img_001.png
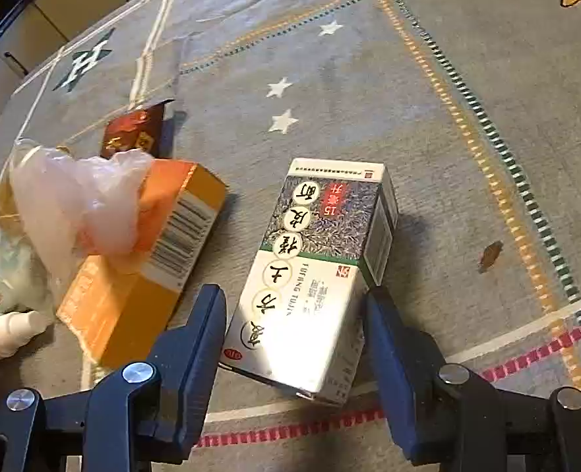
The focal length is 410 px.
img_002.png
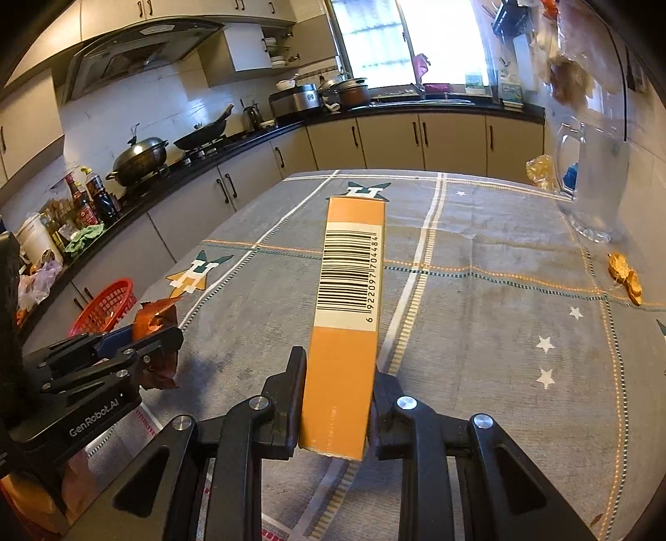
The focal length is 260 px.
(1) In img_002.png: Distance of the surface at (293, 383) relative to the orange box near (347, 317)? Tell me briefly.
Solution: 3.1 centimeters or so.
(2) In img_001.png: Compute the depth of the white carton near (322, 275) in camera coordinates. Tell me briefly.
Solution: Roughly 11.6 centimeters from the viewpoint.
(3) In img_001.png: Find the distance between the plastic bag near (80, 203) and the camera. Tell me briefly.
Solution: The plastic bag near (80, 203) sits about 14.2 centimeters away.
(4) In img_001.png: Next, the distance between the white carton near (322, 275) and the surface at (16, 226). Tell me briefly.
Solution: Straight line: 19.6 centimeters.
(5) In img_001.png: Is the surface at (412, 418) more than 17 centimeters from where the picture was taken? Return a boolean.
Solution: False
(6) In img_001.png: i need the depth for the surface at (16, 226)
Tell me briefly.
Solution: The surface at (16, 226) sits about 20.4 centimeters away.
